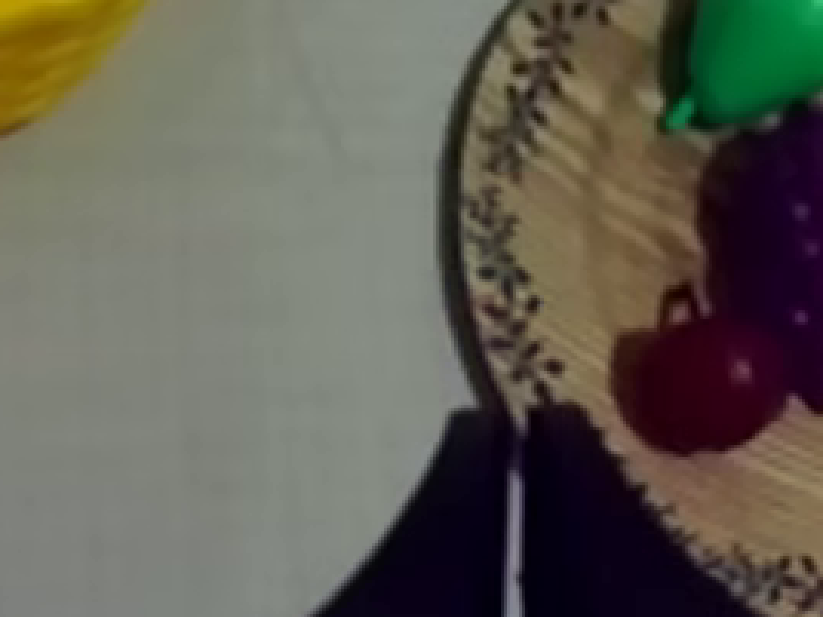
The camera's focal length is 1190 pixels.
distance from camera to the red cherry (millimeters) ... 400
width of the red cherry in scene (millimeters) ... 57
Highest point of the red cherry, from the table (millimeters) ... 45
